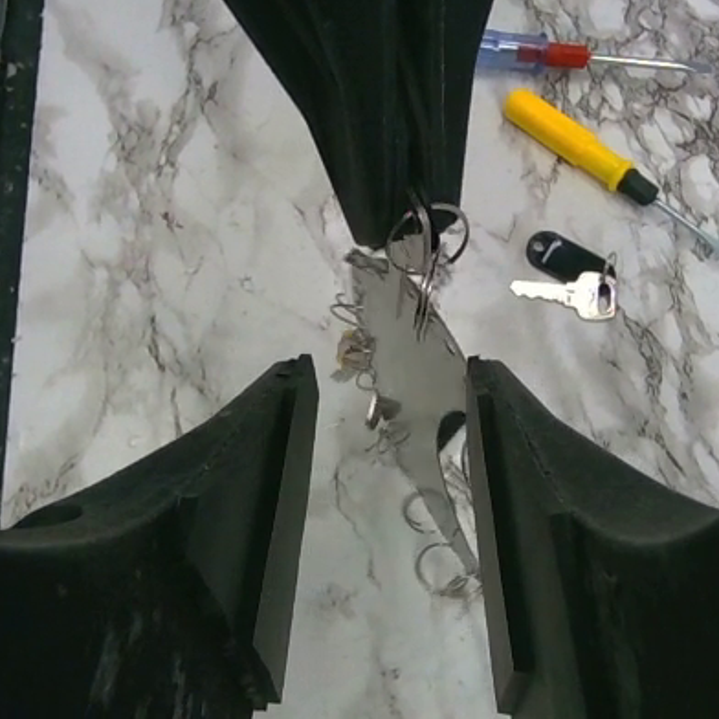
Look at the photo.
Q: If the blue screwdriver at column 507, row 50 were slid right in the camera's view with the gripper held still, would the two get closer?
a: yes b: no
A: b
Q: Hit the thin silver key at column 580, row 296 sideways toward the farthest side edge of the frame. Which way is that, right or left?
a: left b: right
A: a
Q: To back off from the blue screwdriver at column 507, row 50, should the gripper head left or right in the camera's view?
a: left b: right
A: a
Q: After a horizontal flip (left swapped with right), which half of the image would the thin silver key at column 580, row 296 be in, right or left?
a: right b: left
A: b
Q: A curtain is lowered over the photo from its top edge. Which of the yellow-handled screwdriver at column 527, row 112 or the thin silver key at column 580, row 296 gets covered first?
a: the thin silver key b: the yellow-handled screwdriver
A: b
